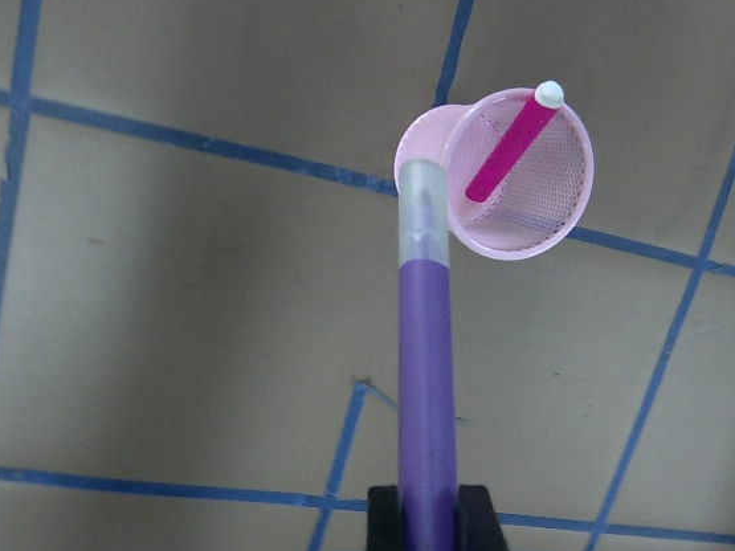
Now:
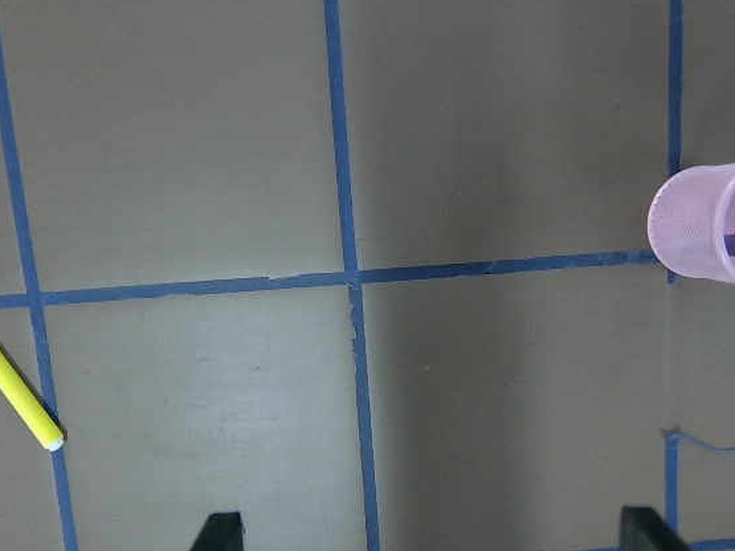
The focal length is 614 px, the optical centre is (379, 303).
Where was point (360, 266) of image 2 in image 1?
[34, 91]
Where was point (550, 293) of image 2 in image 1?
[270, 196]
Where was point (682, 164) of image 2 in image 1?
[450, 97]
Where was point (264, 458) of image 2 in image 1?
out of view
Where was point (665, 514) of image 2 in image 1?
[333, 466]
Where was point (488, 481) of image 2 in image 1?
[143, 394]
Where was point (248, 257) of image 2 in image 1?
out of view
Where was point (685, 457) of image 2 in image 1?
[368, 412]
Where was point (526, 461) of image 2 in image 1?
[195, 381]
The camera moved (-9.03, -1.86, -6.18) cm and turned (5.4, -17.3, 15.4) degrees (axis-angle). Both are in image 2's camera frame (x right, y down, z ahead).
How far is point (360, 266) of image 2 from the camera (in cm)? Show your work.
Same point in image 1: (34, 91)
Lens distortion: small
Corrected for the turn = (34, 91) rotated by (-5.4, 17.3, -15.4) degrees = (221, 236)
Parallax in x = 221 − 360 = -139 px
Pixels from centre = 221 − 379 = -158 px
Depth = (focal length × move right − pixels from centre × move ahead) / parallax = (614 × (-9.03) − (-158) × (-6.18)) / (-139) = (-5544.42 − 976.44) / (-139) = -6520.86 / (-139) = 46.9 cm
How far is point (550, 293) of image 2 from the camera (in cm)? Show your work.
Same point in image 1: (270, 196)
Lens distortion: small
Corrected for the turn = (270, 196) rotated by (-5.4, 17.3, -15.4) degrees = (439, 263)
Parallax in x = 439 − 550 = -111 px
Pixels from centre = 439 − 379 = 60 px
Depth = (focal length × move right − pixels from centre × move ahead) / parallax = (614 × (-9.03) − 60 × (-6.18)) / (-111) = (-5544.42 − (-370.8)) / (-111) = -5173.62 / (-111) = 46.6 cm
